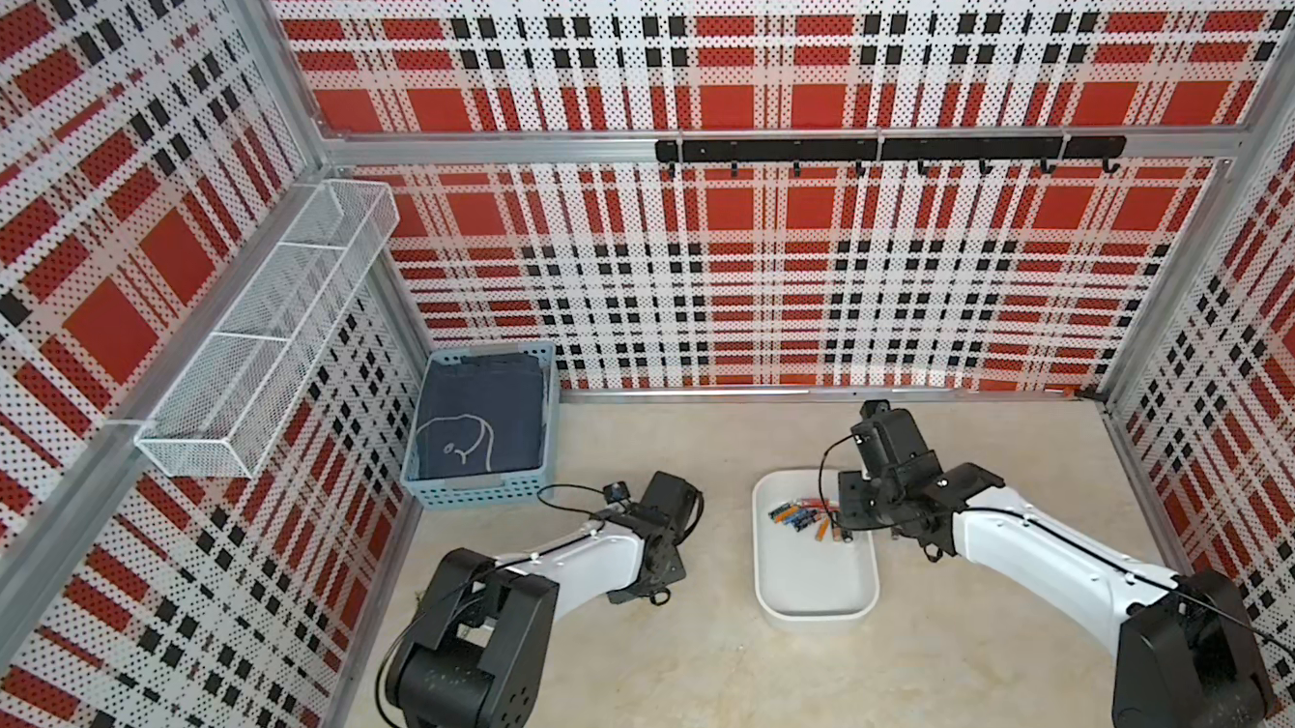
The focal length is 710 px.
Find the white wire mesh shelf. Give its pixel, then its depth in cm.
(230, 404), 70.3 cm
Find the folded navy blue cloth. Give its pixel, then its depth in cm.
(478, 417), 109.5 cm
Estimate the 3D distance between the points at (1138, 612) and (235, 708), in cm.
89.7
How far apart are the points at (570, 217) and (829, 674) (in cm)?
73.3
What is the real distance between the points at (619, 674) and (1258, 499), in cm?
86.7
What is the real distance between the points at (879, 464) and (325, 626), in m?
0.759
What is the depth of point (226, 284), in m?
0.748
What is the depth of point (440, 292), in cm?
112.2
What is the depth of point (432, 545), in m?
1.063
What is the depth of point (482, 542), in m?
1.060
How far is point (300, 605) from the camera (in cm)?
88.8
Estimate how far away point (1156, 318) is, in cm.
111.6
